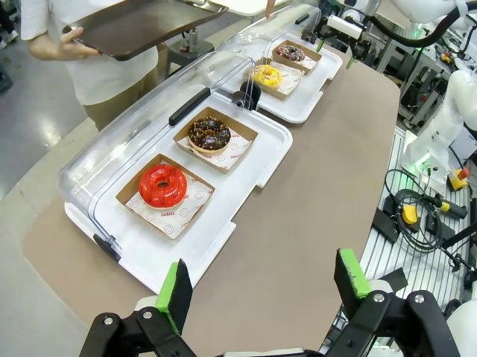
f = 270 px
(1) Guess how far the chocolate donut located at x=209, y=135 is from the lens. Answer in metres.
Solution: 0.575 metres
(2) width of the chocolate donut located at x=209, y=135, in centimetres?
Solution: 8.8 centimetres
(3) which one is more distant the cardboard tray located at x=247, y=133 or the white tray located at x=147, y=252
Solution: the cardboard tray
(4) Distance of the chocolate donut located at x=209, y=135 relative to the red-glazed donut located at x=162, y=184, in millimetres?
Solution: 153 millimetres
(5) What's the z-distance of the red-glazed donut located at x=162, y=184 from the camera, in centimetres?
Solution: 49.8 centimetres
